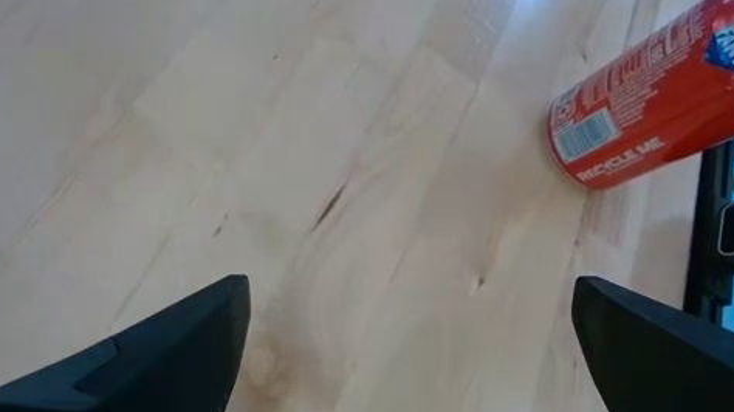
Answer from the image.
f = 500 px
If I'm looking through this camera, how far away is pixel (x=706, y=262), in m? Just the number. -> 0.330
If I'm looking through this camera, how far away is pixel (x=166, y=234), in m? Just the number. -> 0.204
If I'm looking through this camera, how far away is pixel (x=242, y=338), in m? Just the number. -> 0.101
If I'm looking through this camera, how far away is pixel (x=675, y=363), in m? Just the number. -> 0.075
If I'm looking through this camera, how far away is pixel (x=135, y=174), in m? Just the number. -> 0.206
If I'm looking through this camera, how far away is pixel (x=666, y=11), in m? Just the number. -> 0.423
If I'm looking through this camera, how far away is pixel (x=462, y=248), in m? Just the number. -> 0.260
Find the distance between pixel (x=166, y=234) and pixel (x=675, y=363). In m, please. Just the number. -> 0.182
